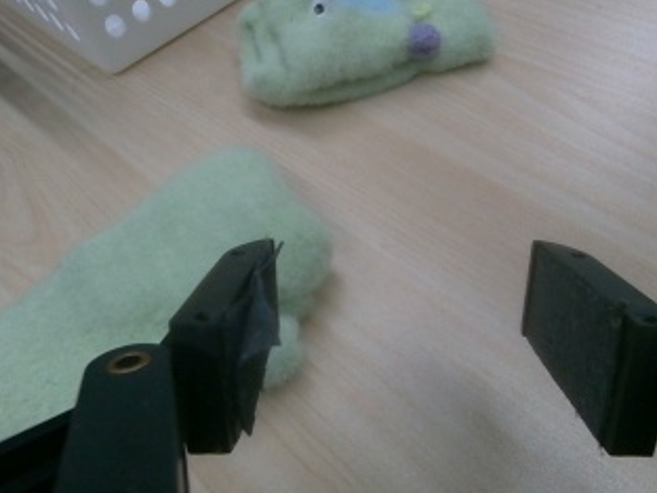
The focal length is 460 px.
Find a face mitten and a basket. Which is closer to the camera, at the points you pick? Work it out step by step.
Face mitten: pixel (335, 43), depth ≈ 18.6 cm
Basket: pixel (112, 24), depth ≈ 20.9 cm
Comparison: 18.6 < 20.9
Closer: face mitten
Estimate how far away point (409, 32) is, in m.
0.192
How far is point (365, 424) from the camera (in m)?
0.131
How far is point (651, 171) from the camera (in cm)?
17.0
